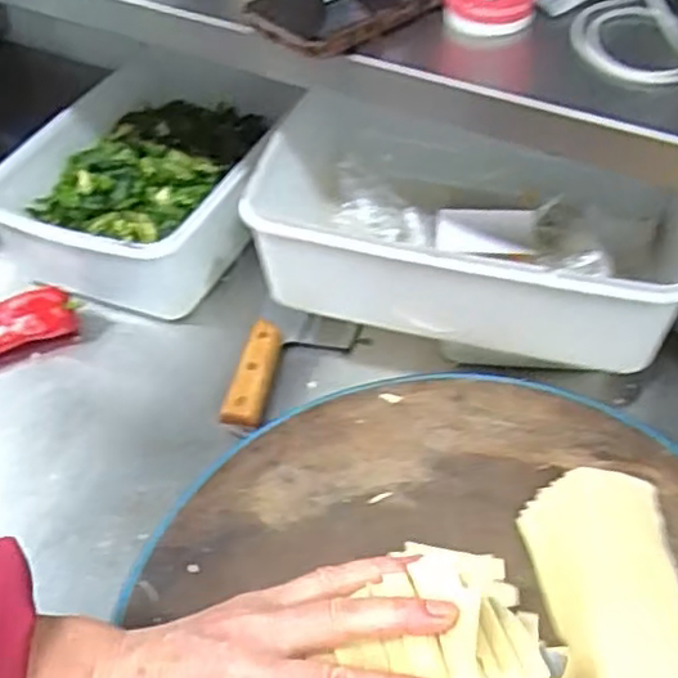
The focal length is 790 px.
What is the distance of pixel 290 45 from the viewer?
20.38 inches

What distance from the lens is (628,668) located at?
418mm

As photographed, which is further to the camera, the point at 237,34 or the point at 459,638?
the point at 237,34

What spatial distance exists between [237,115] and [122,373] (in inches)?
15.00

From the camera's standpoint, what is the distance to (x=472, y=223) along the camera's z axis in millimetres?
648

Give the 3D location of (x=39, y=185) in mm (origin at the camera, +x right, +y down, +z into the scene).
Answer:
(-292, -149, 797)

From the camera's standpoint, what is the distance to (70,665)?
1.100ft

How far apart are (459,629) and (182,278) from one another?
51.5 centimetres

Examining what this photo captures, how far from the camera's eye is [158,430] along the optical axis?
66.2 centimetres

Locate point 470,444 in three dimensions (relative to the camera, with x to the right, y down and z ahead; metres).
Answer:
(0.092, 0.074, 0.549)

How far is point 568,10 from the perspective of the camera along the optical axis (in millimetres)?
522

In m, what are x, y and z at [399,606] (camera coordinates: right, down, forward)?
(0.026, 0.113, 0.331)

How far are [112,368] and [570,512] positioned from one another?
427 mm

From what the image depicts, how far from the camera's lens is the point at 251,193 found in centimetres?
59.5

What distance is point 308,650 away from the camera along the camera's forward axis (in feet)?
1.09

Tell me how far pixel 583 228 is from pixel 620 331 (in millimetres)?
135

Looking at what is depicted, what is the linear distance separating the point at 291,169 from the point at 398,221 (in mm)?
99

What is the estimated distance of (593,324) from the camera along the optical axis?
0.53 metres

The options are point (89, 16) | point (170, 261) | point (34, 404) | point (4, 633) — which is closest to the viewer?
point (4, 633)

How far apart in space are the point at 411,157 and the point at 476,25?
206mm

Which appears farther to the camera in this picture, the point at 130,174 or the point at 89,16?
the point at 130,174

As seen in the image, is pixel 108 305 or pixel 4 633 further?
pixel 108 305

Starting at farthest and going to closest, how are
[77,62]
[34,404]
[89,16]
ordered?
[77,62], [34,404], [89,16]
